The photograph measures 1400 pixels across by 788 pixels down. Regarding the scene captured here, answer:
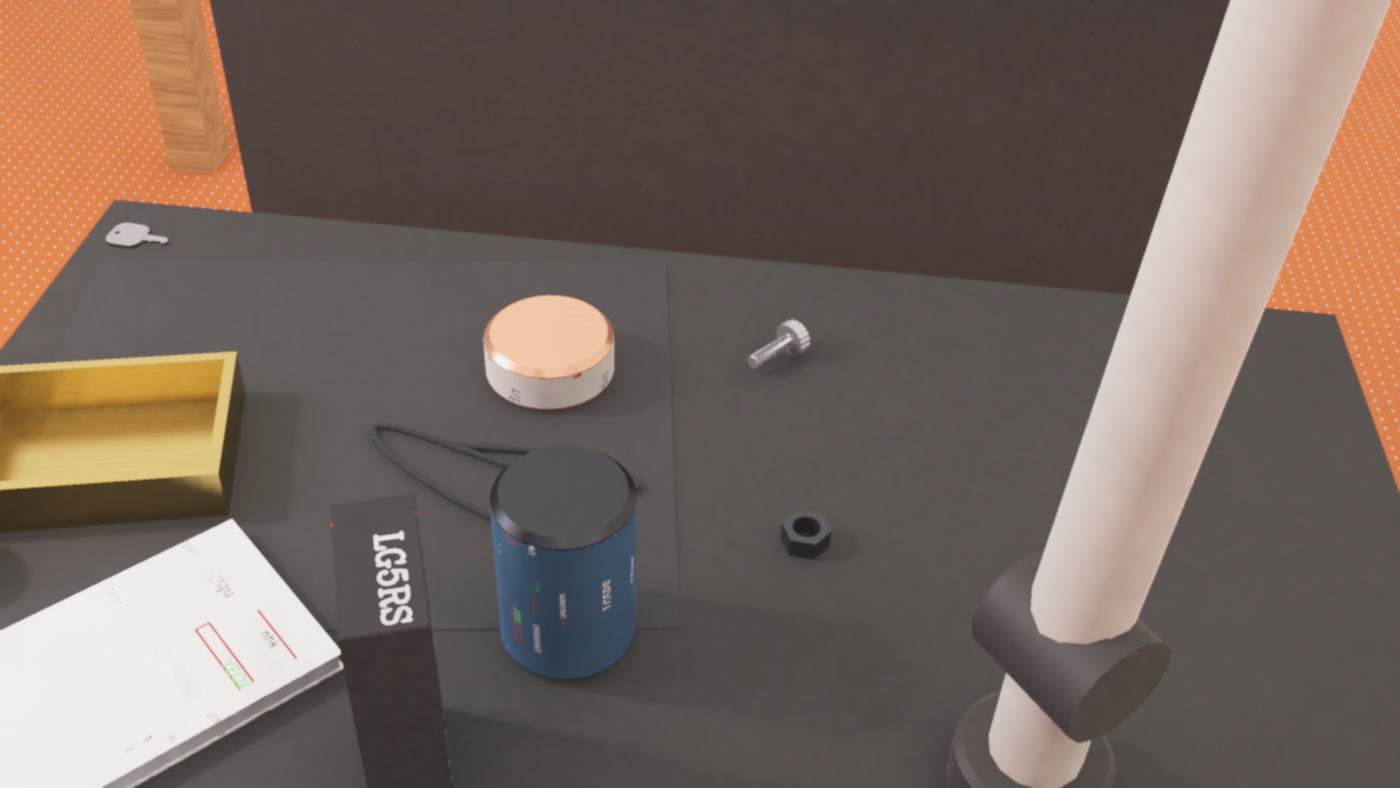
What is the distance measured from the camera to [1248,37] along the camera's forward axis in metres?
0.463

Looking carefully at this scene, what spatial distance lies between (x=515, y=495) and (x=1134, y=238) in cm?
79.4

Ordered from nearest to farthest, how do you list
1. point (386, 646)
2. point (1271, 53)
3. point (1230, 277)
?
point (1271, 53), point (1230, 277), point (386, 646)

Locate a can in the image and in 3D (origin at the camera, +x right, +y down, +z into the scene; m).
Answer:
(549, 352), at (-0.097, -0.027, 0.932)

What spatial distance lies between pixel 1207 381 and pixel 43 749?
1.884 ft

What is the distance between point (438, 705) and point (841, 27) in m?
0.772

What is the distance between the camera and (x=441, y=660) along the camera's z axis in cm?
78.6

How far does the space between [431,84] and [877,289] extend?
1.599 feet

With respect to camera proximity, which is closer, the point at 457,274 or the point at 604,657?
the point at 604,657

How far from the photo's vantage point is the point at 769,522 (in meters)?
0.874

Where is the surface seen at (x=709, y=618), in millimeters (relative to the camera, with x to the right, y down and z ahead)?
(5, 126, 815)

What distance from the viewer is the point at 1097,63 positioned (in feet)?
3.989

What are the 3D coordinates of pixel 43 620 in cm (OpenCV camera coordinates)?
(-35.3, 12.2, 78.0)

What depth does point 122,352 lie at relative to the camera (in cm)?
97.1

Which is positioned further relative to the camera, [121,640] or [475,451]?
[475,451]

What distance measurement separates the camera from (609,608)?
749 mm

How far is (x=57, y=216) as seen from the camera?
2410 mm

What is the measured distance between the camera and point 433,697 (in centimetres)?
63.1
